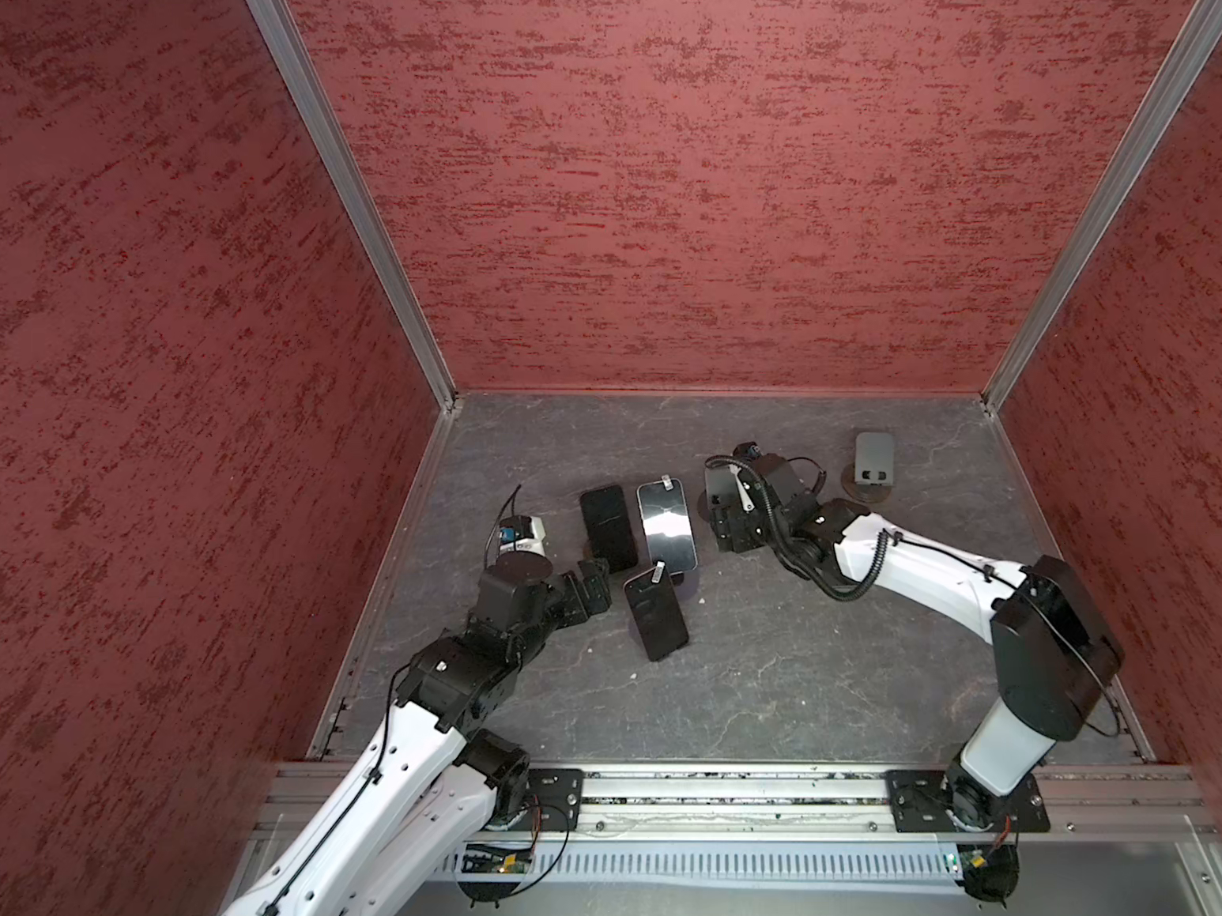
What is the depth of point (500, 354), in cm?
119.4
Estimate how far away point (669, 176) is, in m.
0.891
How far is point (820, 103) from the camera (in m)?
0.811
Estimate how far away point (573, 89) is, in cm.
80.0
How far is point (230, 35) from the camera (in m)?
0.688
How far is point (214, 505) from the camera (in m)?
0.667
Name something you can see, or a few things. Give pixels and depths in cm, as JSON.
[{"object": "grey stand wooden base", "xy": [874, 450], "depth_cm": 103.8}]
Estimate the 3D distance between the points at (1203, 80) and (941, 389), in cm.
63.2
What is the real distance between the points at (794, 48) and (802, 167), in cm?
16.1
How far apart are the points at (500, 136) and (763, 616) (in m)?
0.839
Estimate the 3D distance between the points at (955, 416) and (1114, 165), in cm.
50.1
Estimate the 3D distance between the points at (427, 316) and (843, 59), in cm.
84.5
